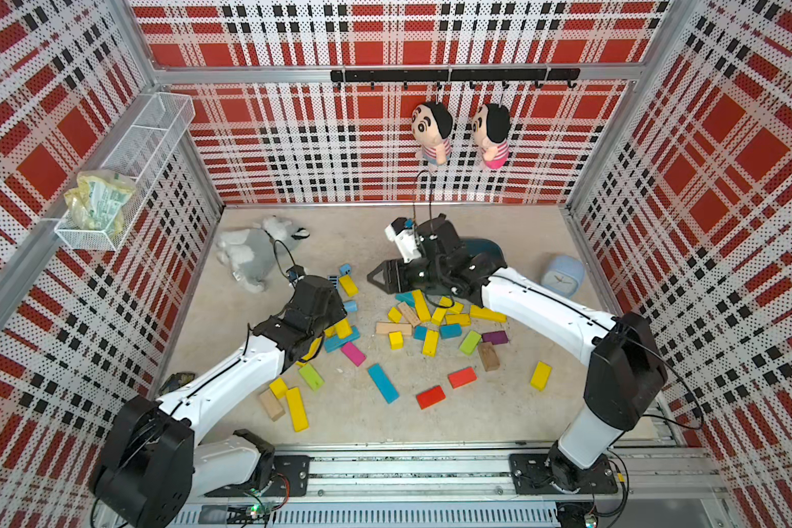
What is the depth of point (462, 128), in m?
1.076
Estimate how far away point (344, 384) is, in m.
0.872
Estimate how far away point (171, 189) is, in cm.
102.4
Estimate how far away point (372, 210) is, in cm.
123.7
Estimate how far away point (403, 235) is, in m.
0.751
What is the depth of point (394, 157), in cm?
116.0
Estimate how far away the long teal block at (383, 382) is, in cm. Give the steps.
Actual size ~ 10.0 cm
Opposite edges: (371, 364), (395, 400)
Size in the image = sqrt((395 - 371)**2 + (400 - 364)**2) = 43 px
Focal length ~ 380 px
Distance from the camera = focal length * actual size / size in the image = 380 * 10.0 / 43 = 88.4 cm
